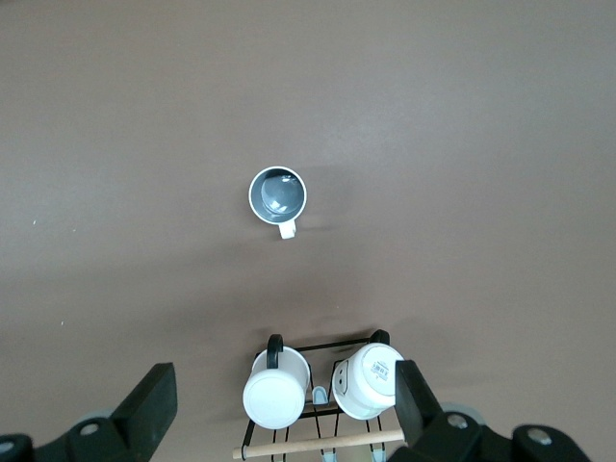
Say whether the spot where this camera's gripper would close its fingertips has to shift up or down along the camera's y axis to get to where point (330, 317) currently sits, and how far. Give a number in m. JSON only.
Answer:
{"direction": "down", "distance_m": 0.088}

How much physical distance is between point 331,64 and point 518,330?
55.1 cm

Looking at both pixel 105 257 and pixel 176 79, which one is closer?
pixel 176 79

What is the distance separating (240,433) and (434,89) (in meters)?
0.696

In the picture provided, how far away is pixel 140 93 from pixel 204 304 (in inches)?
14.50

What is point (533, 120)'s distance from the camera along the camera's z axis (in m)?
0.593

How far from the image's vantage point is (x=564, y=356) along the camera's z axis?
2.137 ft

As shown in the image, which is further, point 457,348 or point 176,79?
point 457,348

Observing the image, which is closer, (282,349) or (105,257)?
(282,349)

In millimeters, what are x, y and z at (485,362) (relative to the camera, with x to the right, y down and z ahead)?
(311, 231, 657)

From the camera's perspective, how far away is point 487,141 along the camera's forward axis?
59.9 centimetres

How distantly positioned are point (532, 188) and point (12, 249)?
0.895 metres

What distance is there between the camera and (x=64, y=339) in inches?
26.43

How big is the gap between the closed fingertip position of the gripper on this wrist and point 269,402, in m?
0.377

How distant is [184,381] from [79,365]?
0.644 feet

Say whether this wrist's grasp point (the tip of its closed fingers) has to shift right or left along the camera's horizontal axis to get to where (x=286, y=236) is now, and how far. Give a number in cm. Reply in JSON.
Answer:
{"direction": "left", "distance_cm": 2.9}

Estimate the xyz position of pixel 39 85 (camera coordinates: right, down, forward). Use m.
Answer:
(-0.443, -0.241, 0.604)

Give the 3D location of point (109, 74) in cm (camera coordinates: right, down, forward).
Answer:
(-32.7, -25.6, 59.9)

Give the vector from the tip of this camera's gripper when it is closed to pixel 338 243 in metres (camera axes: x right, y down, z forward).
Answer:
(0.058, -0.042, 0.468)

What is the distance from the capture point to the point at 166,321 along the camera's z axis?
662mm

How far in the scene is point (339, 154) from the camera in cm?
60.9

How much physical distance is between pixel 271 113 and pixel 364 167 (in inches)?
6.87

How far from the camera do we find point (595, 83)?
58.1 cm

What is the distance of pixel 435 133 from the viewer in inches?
23.61

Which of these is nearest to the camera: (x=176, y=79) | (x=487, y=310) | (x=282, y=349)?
(x=282, y=349)

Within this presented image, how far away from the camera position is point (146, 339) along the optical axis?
26.29 inches

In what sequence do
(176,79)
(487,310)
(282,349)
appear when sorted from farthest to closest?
1. (487,310)
2. (176,79)
3. (282,349)
